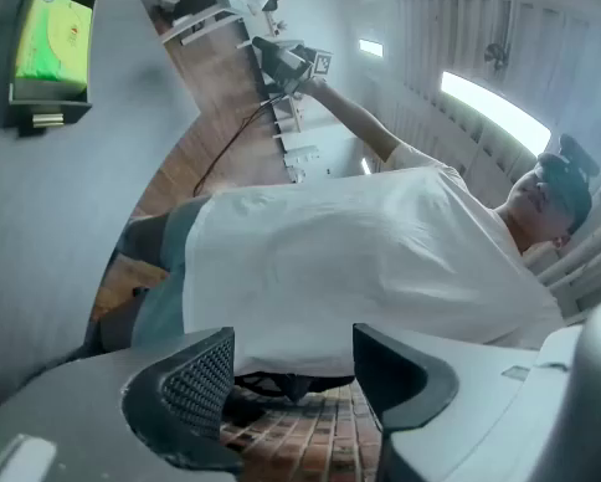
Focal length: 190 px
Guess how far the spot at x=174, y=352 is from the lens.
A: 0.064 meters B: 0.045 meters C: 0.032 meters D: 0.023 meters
A
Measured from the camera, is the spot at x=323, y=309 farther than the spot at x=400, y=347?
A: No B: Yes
B
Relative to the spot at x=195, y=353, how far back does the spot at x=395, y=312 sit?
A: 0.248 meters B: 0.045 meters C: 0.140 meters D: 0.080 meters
C
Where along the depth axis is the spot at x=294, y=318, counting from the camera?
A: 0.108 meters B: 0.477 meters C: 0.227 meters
C
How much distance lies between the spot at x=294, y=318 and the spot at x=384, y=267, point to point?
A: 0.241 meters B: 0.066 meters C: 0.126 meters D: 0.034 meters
C
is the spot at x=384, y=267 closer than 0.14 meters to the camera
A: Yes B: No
B
